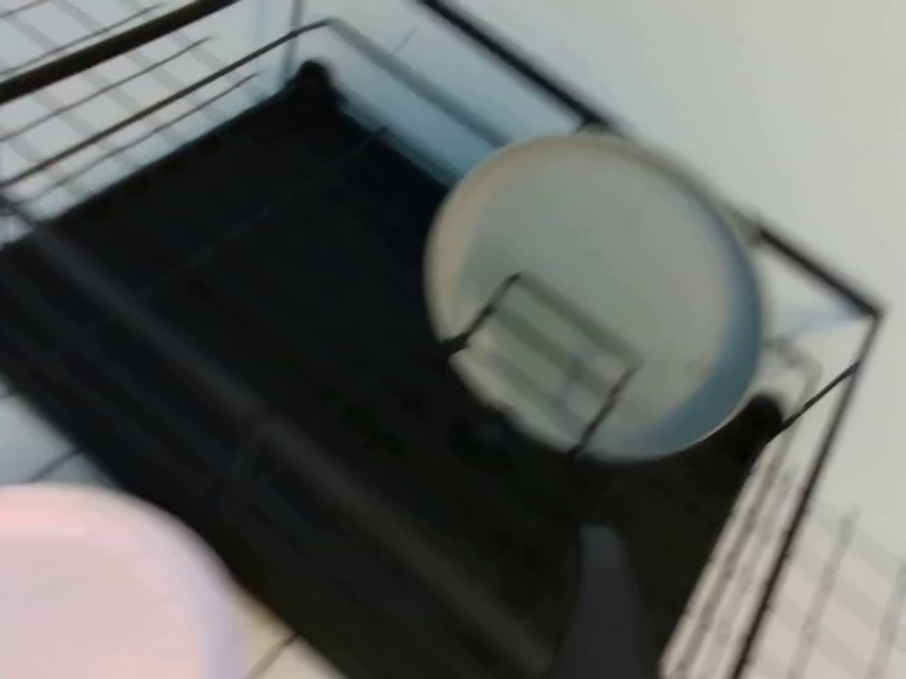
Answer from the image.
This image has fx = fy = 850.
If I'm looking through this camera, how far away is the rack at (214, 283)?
approx. 50 cm
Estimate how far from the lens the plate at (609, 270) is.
approx. 51 cm
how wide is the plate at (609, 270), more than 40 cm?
no
